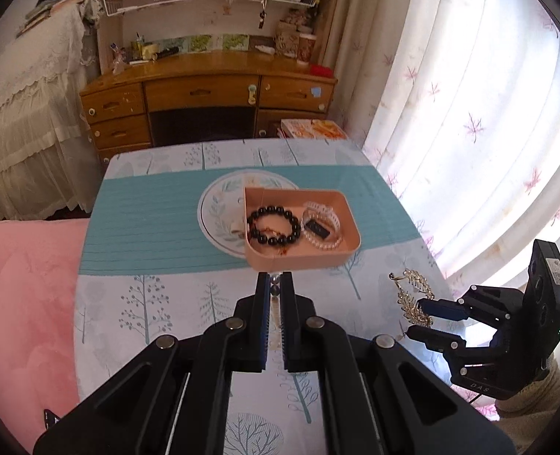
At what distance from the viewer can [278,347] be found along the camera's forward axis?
0.27m

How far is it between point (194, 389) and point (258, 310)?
0.04 metres

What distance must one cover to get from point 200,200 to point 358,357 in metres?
0.38

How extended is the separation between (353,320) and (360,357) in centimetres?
26.5

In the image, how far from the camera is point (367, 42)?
641 millimetres

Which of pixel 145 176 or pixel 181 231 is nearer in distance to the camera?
pixel 181 231

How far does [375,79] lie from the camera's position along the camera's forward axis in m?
0.68

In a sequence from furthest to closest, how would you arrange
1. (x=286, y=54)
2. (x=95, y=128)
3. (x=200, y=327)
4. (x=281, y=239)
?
(x=286, y=54)
(x=95, y=128)
(x=281, y=239)
(x=200, y=327)

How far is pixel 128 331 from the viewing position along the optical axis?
23.6 centimetres

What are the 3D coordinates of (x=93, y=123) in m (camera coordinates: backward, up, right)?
(-0.696, 0.472, -0.870)

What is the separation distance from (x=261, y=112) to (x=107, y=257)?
33.75 inches

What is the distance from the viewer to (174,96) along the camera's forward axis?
75.0cm

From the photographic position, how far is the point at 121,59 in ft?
2.16

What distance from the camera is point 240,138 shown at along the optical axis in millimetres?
1011

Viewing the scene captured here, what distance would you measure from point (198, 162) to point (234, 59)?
0.78m

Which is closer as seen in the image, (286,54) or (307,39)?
(307,39)

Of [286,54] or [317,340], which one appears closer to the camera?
[317,340]

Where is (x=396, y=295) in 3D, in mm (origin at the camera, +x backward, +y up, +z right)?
(-333, -116, 195)

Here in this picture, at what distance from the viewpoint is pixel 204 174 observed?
43.4cm

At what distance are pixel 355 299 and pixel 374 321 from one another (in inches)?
1.88

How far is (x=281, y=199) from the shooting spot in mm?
392

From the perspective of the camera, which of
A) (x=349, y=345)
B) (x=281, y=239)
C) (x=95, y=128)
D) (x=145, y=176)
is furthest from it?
(x=95, y=128)

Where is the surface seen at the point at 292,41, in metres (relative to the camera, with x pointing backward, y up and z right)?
(-0.934, 1.018, 0.074)
